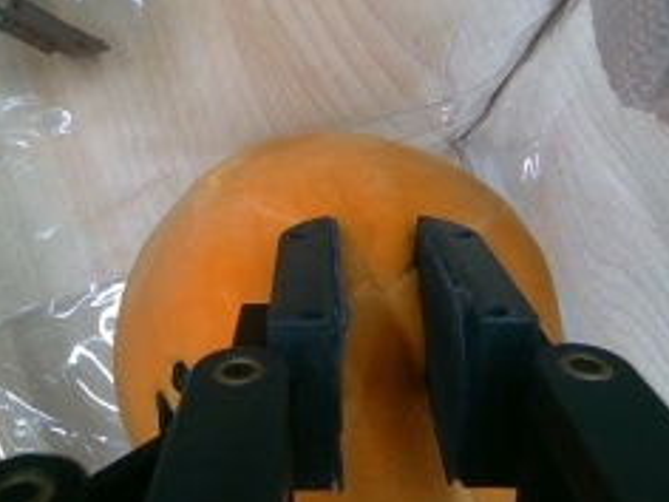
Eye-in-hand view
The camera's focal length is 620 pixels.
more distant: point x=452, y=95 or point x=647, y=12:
Point x=452, y=95
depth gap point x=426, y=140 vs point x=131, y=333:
118 millimetres
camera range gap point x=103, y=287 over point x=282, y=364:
185 millimetres
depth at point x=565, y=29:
261 millimetres
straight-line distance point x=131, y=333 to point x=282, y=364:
80 millimetres
